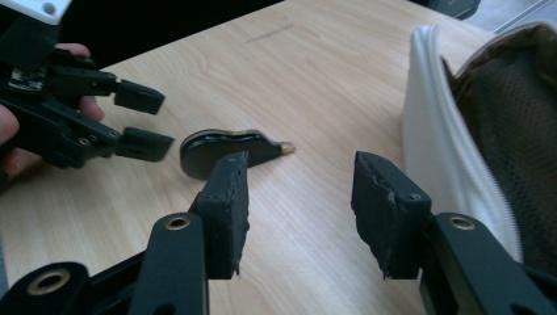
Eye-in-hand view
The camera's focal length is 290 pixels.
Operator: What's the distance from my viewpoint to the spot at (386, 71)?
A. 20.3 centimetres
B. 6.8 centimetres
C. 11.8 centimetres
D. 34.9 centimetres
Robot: D
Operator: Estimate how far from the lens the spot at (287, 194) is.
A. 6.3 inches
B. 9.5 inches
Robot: B
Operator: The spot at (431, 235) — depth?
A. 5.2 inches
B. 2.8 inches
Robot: B
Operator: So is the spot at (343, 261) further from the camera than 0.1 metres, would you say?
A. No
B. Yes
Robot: B
